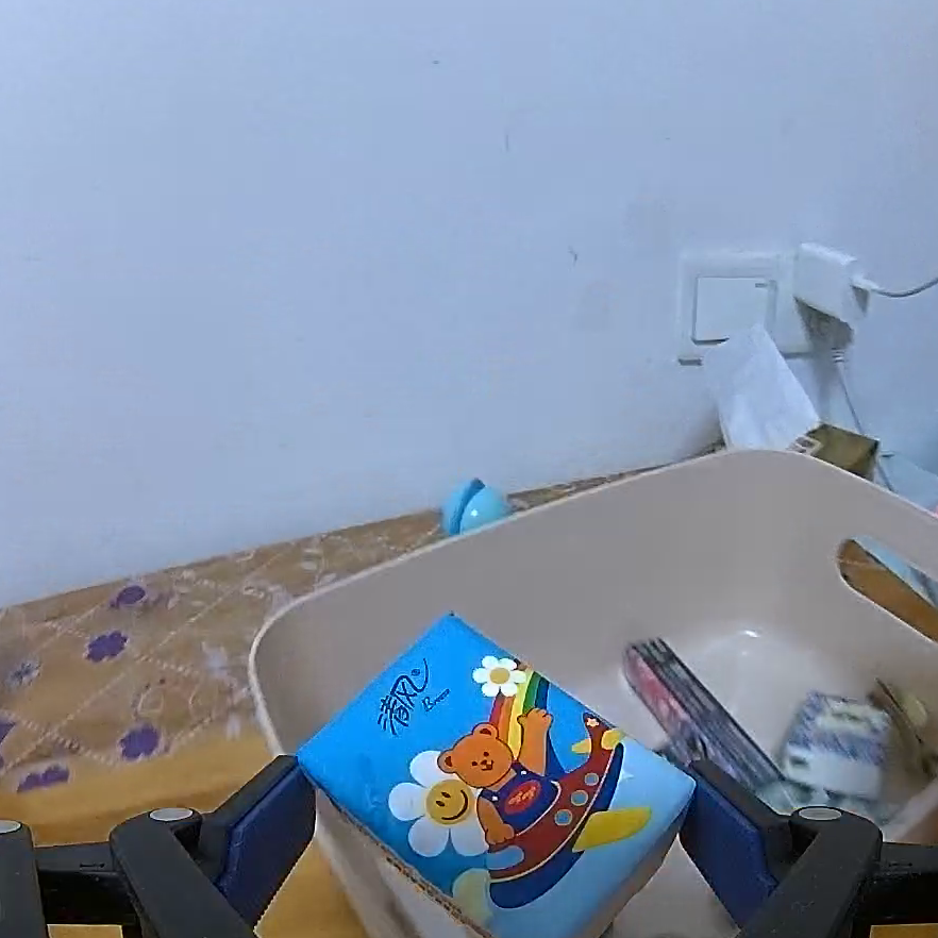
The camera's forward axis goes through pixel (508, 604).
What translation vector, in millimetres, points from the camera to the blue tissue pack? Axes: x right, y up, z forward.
-1, -34, 132
